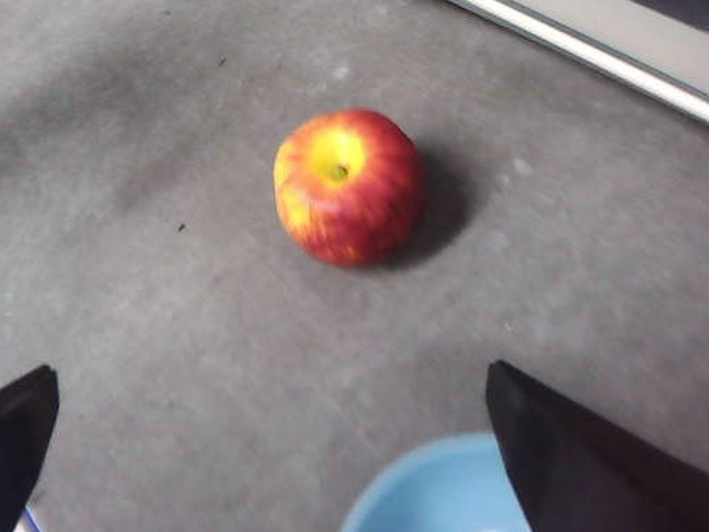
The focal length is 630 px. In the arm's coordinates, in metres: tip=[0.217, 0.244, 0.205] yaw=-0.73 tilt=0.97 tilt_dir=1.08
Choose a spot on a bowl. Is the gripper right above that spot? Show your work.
Bowl: pixel (443, 510)
Spot straight below the gripper: (388, 495)
Gap right in the image ≈ 0.016 m
Gap up in the image ≈ -0.002 m
Image right, in the arm's axes = (cos(yaw), sin(yaw)) = (cos(-0.73), sin(-0.73)) = (0.745, -0.667)
Image up, in the arm's axes = (-sin(yaw), cos(yaw)) = (0.667, 0.745)
Move = gap right · image right + gap up · image up = 0.016 · (0.745, -0.667) + (-0.002) · (0.667, 0.745) = (0.011, -0.012) m
Target = tip + move = (0.217, 0.244) + (0.011, -0.012) = (0.228, 0.232) m
Distance to move = √(0.011² + (-0.012)²) = 0.016 m
Lined up (within 0.02 m)? 0.016 < 0.02, so yes
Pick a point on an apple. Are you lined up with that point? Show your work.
Apple: pixel (347, 170)
Spot straight below the gripper: (388, 495)
Gap right in the image ≈ -0.004 m
Gap up in the image ≈ 0.135 m
Image right, in the arm's axes = (cos(yaw), sin(yaw)) = (cos(-0.73), sin(-0.73)) = (0.745, -0.667)
Image up, in the arm's axes = (-sin(yaw), cos(yaw)) = (0.667, 0.745)
Move = gap right · image right + gap up · image up = -0.004 · (0.745, -0.667) + 0.135 · (0.667, 0.745) = (0.087, 0.103) m
Target = tip + move = (0.217, 0.244) + (0.087, 0.103) = (0.304, 0.347) m
Distance to move = √(0.087² + 0.103²) = 0.135 m
Lined up (within 0.02 m)? 0.135 ≥ 0.02, so no
